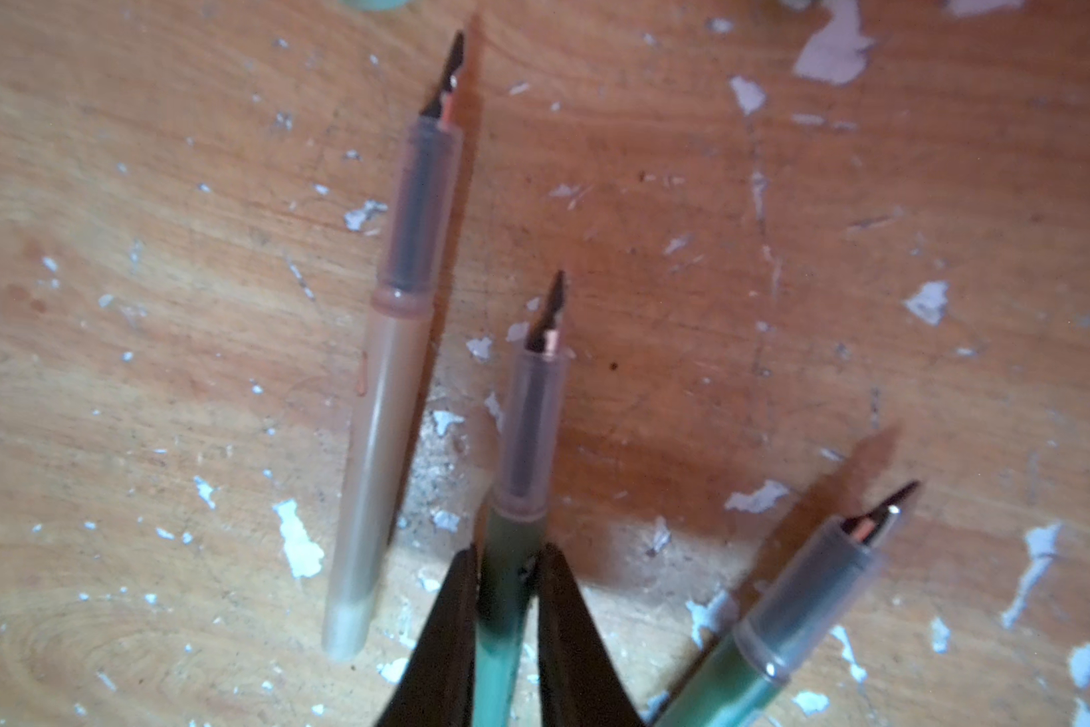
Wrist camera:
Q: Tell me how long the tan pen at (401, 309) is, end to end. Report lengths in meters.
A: approx. 0.13 meters
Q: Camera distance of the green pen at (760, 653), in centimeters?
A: approx. 9 centimeters
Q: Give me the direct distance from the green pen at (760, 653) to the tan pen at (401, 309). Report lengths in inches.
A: approx. 4 inches
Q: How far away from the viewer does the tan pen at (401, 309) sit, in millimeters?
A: approx. 80 millimeters
